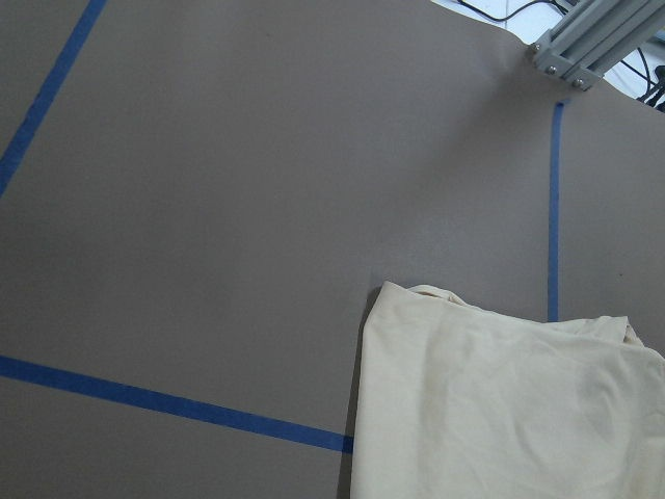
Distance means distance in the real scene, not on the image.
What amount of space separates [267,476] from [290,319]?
0.305 feet

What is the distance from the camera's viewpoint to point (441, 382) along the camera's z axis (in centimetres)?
32.0

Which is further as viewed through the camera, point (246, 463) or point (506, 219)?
point (506, 219)

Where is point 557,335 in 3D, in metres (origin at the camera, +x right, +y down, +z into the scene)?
(0.168, 0.062, 0.362)

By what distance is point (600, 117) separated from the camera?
48.3 cm

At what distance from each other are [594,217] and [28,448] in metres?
0.46

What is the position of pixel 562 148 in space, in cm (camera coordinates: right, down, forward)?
(21.4, -9.7, 45.0)

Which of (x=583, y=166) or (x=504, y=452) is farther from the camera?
(x=583, y=166)

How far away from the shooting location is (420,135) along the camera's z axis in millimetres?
399

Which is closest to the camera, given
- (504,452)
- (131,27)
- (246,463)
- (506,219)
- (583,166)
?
(246,463)

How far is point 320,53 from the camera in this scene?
391 millimetres

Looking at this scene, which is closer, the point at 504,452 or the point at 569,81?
the point at 504,452

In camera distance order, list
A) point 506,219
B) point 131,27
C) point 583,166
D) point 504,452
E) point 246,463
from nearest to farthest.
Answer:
point 246,463
point 504,452
point 131,27
point 506,219
point 583,166

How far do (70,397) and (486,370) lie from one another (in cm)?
25.8

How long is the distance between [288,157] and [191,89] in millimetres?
82

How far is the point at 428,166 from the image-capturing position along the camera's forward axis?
0.39 m

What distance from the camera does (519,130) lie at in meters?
0.44

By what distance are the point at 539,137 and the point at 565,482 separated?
0.29m

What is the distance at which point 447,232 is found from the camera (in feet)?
1.24

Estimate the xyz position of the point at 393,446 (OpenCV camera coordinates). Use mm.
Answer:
(37, 120, 300)

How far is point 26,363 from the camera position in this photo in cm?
25.7

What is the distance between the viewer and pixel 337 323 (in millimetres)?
323

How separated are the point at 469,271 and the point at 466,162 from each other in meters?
0.10
